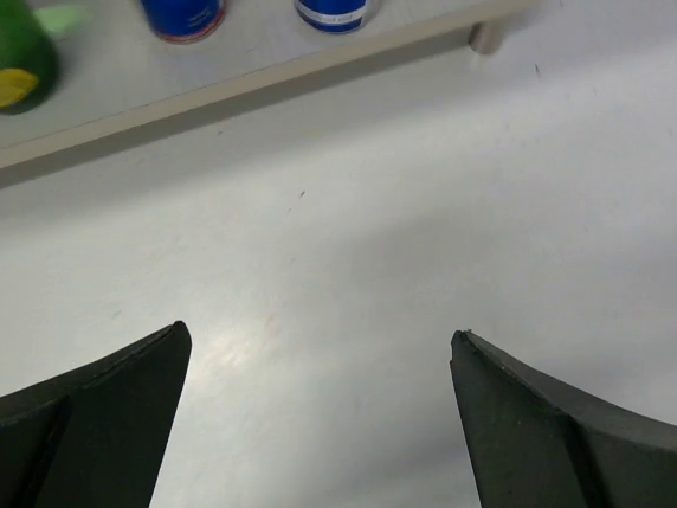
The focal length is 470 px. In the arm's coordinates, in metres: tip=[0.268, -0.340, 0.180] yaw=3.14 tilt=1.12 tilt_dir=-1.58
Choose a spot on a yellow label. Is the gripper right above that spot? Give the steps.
Yellow label: pixel (5, 87)
Spot straight below the gripper: (327, 368)
Gap right in the picture ≈ -0.171 m
Gap up in the picture ≈ 0.140 m
Picture right, in the arm's axes = (cos(yaw), sin(yaw)) = (cos(3.14), sin(3.14)) = (-1.000, 0.002)
Picture up, in the arm's axes = (-sin(yaw), cos(yaw)) = (-0.002, -1.000)
Move = gap right × picture right + gap up × picture up = -0.171 × (-1.000, 0.002) + 0.140 × (-0.002, -1.000) = (0.171, -0.140) m
Target = tip + move = (0.268, -0.340) + (0.171, -0.140) = (0.439, -0.480) m
Distance to move = √(0.171² + (-0.140)²) = 0.221 m
Lined up (within 0.02 m)? 0.221 ≥ 0.02, so no
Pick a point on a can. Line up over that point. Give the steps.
Can: pixel (179, 20)
Spot straight below the gripper: (327, 368)
Gap right in the picture ≈ -0.083 m
Gap up in the picture ≈ 0.183 m
Picture right, in the arm's axes = (cos(yaw), sin(yaw)) = (cos(3.14), sin(3.14)) = (-1.000, 0.002)
Picture up, in the arm's axes = (-sin(yaw), cos(yaw)) = (-0.002, -1.000)
Move = gap right × picture right + gap up × picture up = -0.083 × (-1.000, 0.002) + 0.183 × (-0.002, -1.000) = (0.083, -0.183) m
Target = tip + move = (0.268, -0.340) + (0.083, -0.183) = (0.351, -0.523) m
Distance to move = √(0.083² + (-0.183)²) = 0.201 m
Lined up already (within 0.02 m)? 0.201 ≥ 0.02, so no
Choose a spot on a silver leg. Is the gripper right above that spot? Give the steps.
Silver leg: pixel (487, 36)
Spot straight below the gripper: (327, 368)
Gap right in the picture ≈ 0.110 m
Gap up in the picture ≈ 0.228 m
Picture right, in the arm's axes = (cos(yaw), sin(yaw)) = (cos(3.14), sin(3.14)) = (-1.000, 0.002)
Picture up, in the arm's axes = (-sin(yaw), cos(yaw)) = (-0.002, -1.000)
Move = gap right × picture right + gap up × picture up = 0.110 × (-1.000, 0.002) + 0.228 × (-0.002, -1.000) = (-0.110, -0.228) m
Target = tip + move = (0.268, -0.340) + (-0.110, -0.228) = (0.158, -0.568) m
Distance to move = √((-0.110)² + (-0.228)²) = 0.253 m
Lined up (within 0.02 m)? 0.253 ≥ 0.02, so no
